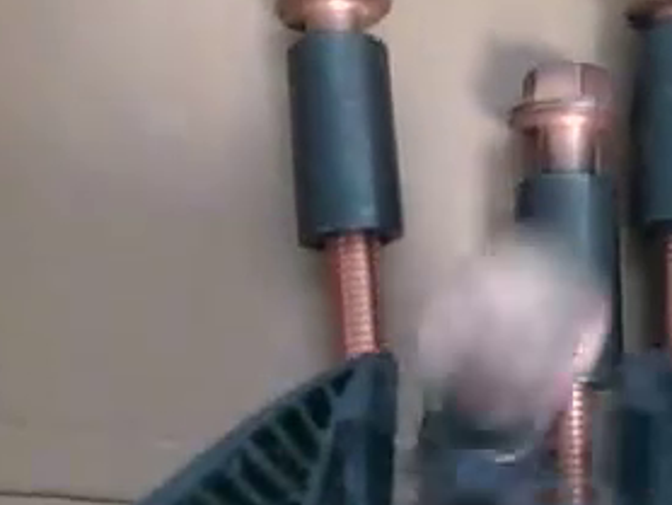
(1) Does the point at column 366, row 416 lie beyond 5.4 centimeters of the camera? Answer yes or no.
Solution: yes
(2) depth from camera for the point at column 371, row 54
Reply in plain English.
Solution: The depth is 18.7 centimeters.
(3) Find the distance between the point at column 114, row 68 and the camera. Reply in plain English.
Solution: 20.8 centimeters from the camera.
(4) Which is the closer of the two, the point at column 226, row 486 or the point at column 397, row 346? Reply in plain English.
Solution: The point at column 226, row 486.
(5) In three-dimensional space, how far apart are the point at column 226, row 486 and the point at column 397, row 346? Reply in plain English.
Solution: I'd say 9.2 centimeters.
(6) Find the distance between the point at column 105, row 134 and the point at column 371, row 54. Reply in plain English.
Solution: Roughly 5.3 centimeters.
